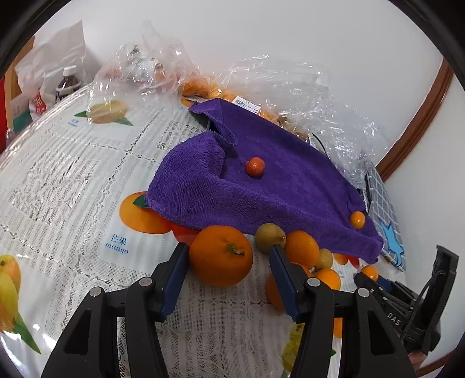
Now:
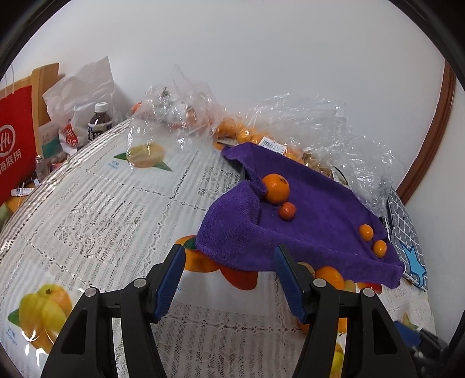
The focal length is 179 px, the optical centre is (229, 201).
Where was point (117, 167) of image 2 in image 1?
[77, 124]
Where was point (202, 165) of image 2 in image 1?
[166, 119]
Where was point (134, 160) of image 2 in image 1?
[93, 115]
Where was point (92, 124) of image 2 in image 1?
[60, 88]
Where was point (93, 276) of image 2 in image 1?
[40, 241]
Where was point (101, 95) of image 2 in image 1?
[71, 59]
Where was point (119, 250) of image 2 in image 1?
[66, 209]
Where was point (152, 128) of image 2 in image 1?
[116, 84]
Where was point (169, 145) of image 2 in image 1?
[133, 101]
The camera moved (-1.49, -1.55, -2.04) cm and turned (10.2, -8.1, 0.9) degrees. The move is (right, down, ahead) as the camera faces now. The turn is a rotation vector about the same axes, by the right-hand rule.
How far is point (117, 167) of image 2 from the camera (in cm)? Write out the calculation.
Match in image 1: (77, 124)
Lens distortion: too large to triangulate
Depth by eye: about 19.9 cm
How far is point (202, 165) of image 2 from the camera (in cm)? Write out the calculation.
Match in image 1: (166, 119)
Lens distortion: too large to triangulate
Depth by eye: about 26.9 cm
